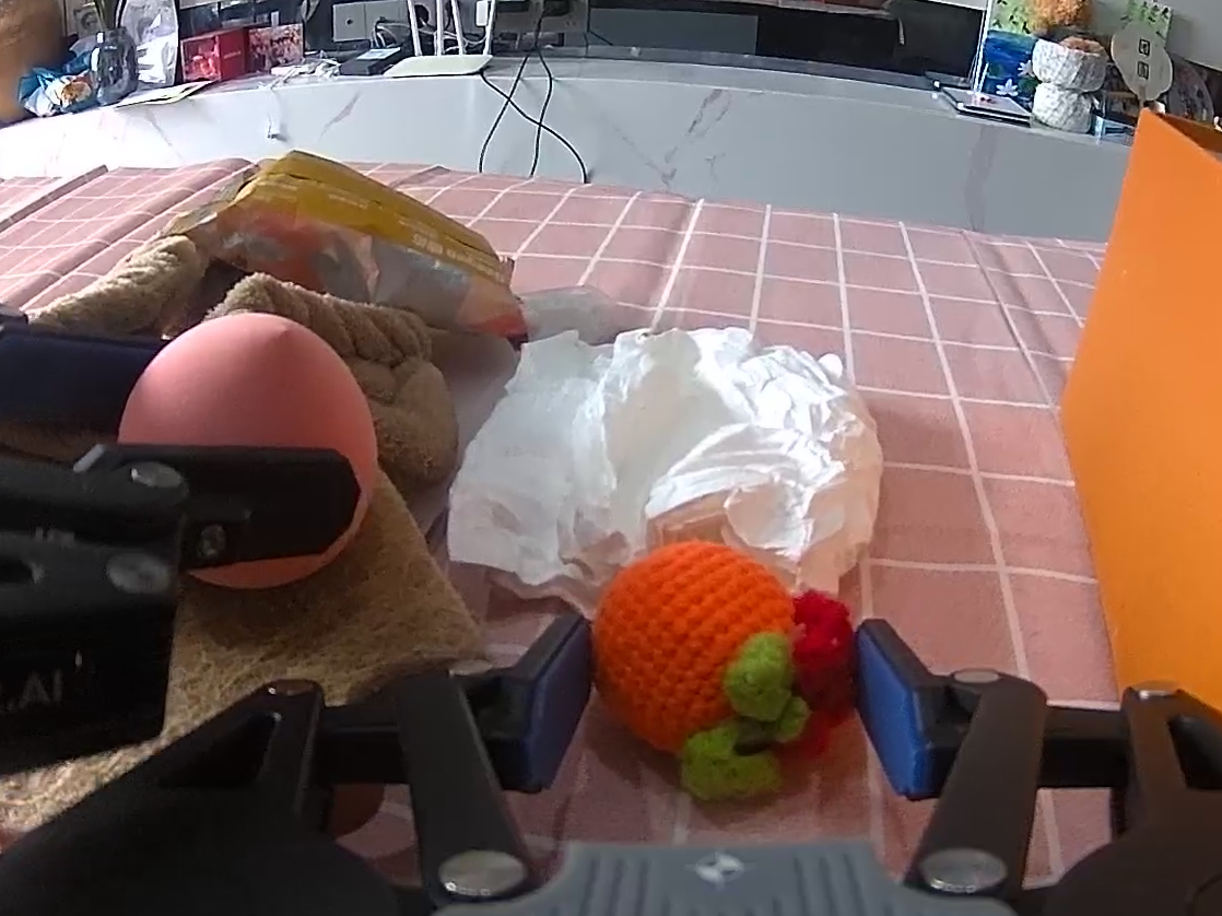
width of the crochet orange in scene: 3.6 cm
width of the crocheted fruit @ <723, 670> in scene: 4.7 cm
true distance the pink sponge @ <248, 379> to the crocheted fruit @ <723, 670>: 9.2 cm
